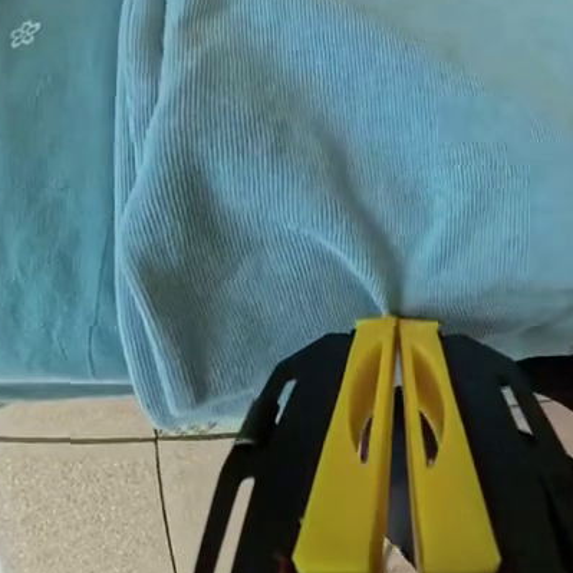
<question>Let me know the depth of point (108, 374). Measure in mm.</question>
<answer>Close to 212 millimetres.</answer>
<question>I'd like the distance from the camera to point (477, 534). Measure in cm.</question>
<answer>About 5.5 centimetres from the camera.</answer>
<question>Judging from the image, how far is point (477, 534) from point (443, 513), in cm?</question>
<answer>That's roughly 0.8 centimetres.</answer>
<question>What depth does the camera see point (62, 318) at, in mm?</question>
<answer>Somewhere near 201 millimetres.</answer>
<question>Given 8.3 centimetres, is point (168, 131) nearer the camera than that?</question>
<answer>Nope.</answer>
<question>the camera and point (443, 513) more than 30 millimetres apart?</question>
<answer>Yep.</answer>
